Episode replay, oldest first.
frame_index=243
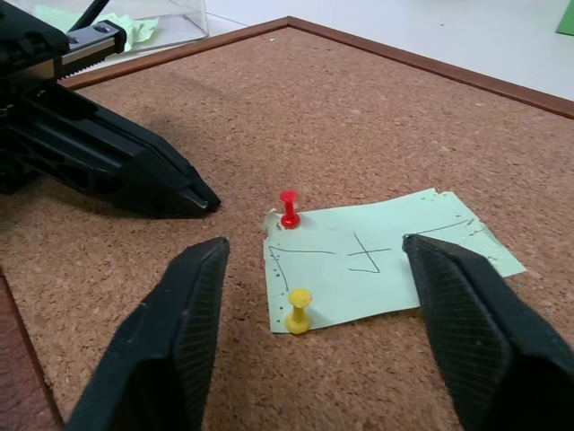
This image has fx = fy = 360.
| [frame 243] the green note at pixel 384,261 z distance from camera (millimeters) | 123 |
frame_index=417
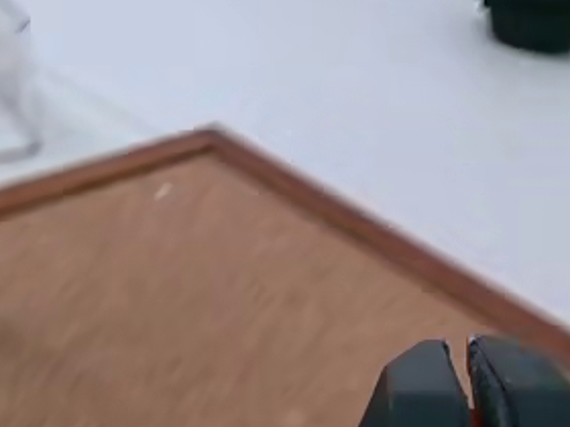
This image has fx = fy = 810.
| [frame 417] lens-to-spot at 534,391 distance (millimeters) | 75 |
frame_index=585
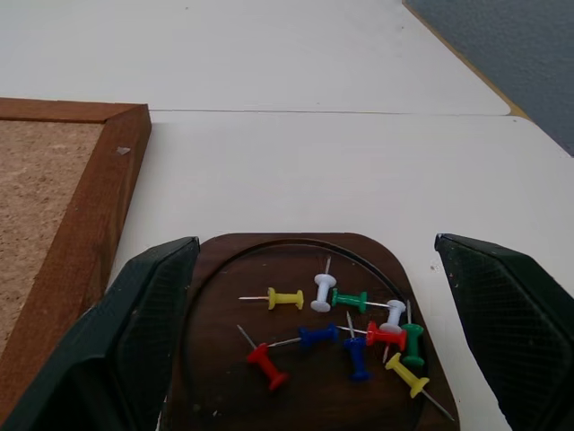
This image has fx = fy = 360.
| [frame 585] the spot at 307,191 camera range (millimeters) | 192 |
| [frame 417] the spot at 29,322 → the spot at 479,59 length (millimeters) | 383 |
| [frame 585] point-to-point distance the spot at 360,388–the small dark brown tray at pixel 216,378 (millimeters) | 53 |
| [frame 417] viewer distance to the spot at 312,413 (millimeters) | 227 |
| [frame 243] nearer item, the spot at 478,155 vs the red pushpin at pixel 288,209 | red pushpin at pixel 288,209 |
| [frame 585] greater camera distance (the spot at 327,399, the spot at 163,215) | spot at 163,215 |
